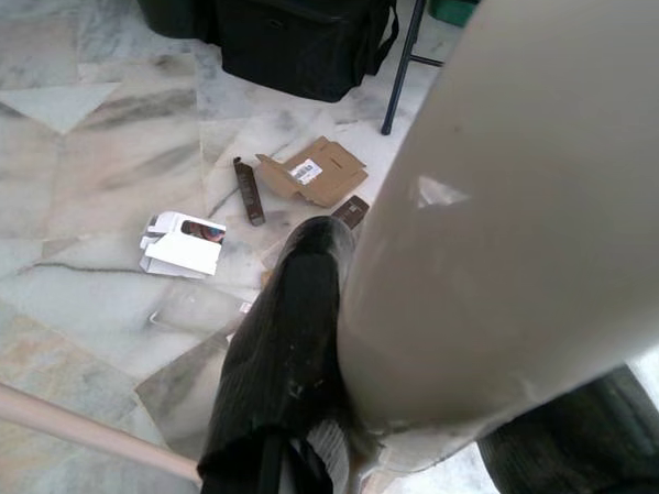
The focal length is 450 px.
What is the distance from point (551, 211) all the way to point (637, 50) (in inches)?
0.77

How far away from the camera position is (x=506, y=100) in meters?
0.055

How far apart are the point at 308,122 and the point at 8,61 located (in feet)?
2.470

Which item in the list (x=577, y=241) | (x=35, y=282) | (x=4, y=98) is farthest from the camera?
(x=4, y=98)

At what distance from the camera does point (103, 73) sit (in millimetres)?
1089

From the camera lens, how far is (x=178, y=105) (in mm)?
1051

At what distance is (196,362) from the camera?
75.1 cm

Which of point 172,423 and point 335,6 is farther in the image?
point 335,6

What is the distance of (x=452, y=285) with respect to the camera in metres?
0.064

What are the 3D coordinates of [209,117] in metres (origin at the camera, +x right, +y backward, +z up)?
(-0.281, -1.040, 0.305)

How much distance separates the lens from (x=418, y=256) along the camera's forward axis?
6.6cm

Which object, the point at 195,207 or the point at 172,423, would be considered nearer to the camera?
the point at 172,423

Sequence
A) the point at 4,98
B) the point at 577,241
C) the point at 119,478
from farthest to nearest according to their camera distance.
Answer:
the point at 4,98 > the point at 119,478 > the point at 577,241

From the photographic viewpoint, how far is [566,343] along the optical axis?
61 millimetres

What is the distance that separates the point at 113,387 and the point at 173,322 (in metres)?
0.134

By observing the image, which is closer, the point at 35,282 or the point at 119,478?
the point at 119,478

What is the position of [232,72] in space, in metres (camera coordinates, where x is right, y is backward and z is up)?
(-0.245, -1.119, 0.443)

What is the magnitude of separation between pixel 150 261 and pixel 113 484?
0.358 m

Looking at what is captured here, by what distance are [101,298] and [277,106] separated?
589 mm

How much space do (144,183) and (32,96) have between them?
39.0cm

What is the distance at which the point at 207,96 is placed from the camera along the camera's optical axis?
107.6 centimetres

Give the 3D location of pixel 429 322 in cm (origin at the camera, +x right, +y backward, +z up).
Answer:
(1.5, -6.8, -1.1)

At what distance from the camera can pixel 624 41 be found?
0.048m
